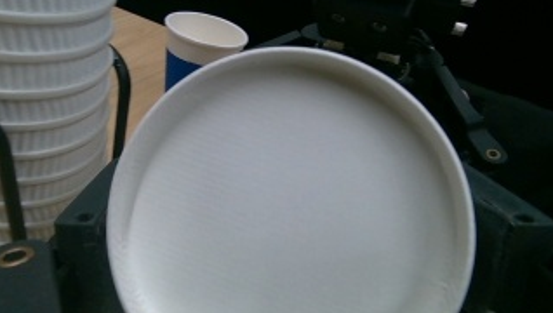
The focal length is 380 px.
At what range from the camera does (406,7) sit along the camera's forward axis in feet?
0.477

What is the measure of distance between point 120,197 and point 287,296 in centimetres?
3.8

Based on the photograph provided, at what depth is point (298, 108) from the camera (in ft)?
0.246

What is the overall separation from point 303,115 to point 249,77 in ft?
0.042

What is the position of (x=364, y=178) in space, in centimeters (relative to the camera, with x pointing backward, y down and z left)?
(-7.5, 0.4, -1.7)

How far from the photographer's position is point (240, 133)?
0.246 feet

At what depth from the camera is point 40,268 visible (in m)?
0.058

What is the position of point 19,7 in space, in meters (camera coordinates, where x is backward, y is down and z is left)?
(-0.117, -0.050, 0.085)

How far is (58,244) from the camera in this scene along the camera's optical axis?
6.7 cm

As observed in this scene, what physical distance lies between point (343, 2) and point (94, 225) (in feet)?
0.418

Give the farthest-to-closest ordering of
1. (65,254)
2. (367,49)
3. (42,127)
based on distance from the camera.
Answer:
(367,49) > (42,127) > (65,254)

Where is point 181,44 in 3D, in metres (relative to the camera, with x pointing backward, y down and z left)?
(-0.331, -0.101, 0.085)

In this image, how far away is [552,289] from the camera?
0.225 feet

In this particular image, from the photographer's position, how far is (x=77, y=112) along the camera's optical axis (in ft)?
0.509

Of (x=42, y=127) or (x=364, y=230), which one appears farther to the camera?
(x=42, y=127)

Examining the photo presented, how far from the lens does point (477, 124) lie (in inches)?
6.45

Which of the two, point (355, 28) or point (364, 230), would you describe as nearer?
point (364, 230)

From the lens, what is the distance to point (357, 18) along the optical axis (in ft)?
0.513

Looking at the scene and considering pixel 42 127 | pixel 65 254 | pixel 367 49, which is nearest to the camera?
pixel 65 254

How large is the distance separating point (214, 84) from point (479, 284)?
0.210 ft

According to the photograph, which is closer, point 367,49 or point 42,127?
point 42,127
